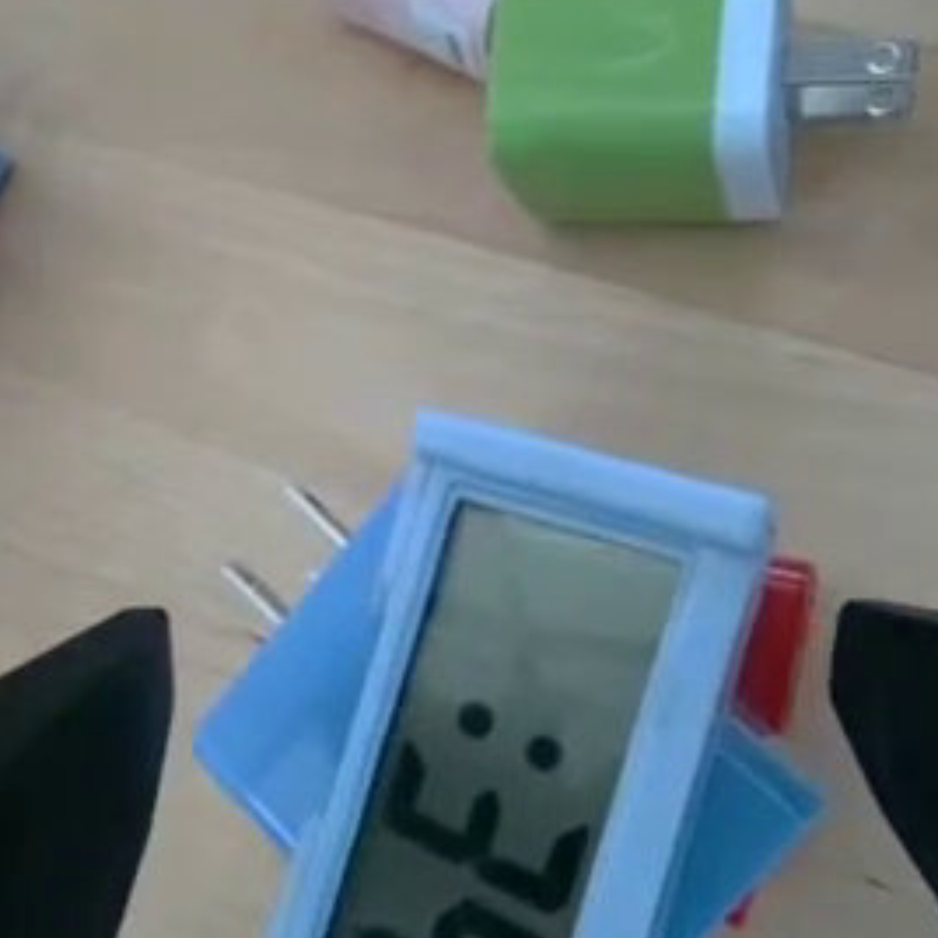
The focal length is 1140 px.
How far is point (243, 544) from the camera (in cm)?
19.4
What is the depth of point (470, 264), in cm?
18.8
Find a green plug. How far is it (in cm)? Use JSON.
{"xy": [645, 78], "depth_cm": 14.9}
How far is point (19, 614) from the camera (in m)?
0.208
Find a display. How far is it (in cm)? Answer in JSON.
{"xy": [523, 757], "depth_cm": 10.4}
